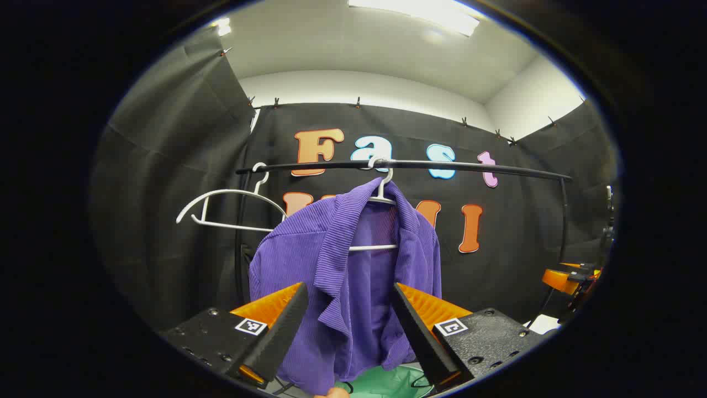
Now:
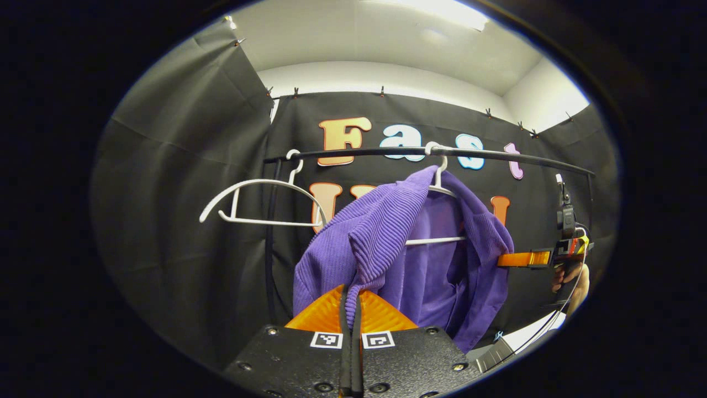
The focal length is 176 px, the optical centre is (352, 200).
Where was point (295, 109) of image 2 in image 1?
[274, 119]
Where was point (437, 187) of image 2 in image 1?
[379, 197]
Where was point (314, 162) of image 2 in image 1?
[288, 173]
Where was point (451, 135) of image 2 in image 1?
[423, 145]
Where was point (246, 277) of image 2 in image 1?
[224, 280]
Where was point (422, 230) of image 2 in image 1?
[363, 237]
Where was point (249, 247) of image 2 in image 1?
[227, 251]
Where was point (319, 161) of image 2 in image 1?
[292, 172]
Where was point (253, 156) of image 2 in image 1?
[231, 165]
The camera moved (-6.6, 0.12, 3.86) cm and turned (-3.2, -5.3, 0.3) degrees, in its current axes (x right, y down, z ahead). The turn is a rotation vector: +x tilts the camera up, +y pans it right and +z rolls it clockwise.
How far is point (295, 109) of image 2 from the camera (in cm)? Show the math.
In image 1: (274, 119)
Lens distortion: too large to triangulate
Depth ≈ 95.4 cm
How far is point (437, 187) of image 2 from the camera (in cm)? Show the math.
In image 1: (379, 197)
Lens distortion: too large to triangulate
Depth ≈ 26.5 cm
